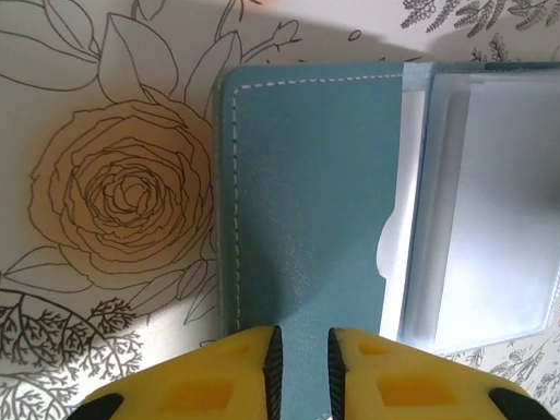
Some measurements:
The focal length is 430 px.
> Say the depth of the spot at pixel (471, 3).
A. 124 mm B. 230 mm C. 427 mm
A.
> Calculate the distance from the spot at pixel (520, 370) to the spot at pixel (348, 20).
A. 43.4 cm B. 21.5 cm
B.
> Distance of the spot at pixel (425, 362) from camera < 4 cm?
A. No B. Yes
A.
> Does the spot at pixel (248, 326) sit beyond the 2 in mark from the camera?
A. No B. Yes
B.
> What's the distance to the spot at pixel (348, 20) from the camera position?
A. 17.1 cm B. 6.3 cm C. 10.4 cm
C.
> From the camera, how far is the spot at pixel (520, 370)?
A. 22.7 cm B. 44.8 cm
A.
